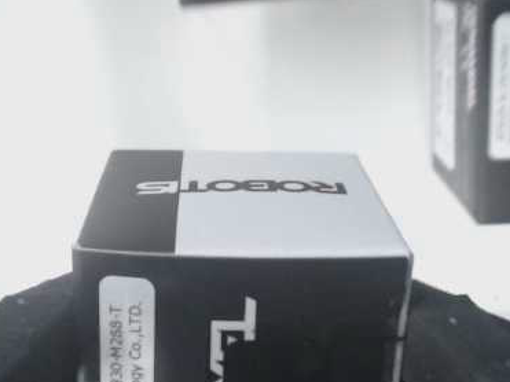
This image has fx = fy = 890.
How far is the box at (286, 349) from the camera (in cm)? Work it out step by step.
Actual size ~ 4.7 cm
Endpoints: (81, 349), (402, 349)
Size in pixels = 402 - 81 = 321 px
Distance from the camera = focal length * actual size / size in pixels = 890 * 4.7 / 321 = 13.0 cm
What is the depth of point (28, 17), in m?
0.261
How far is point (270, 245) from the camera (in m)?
0.127
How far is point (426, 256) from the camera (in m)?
0.284
